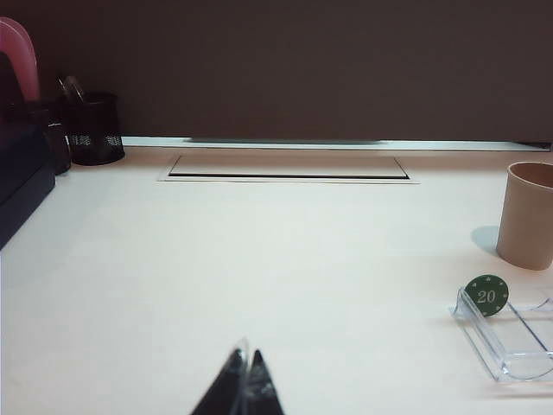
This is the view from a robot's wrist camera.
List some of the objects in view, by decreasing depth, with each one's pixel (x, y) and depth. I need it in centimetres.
- black mesh pen holder: [91, 125]; 60.8 cm
- pink curved object: [15, 42]; 59.4 cm
- dark blue box: [27, 168]; 47.1 cm
- brown paper cup: [525, 238]; 38.8 cm
- green poker chip: [489, 293]; 32.7 cm
- clear plastic tray: [515, 343]; 30.7 cm

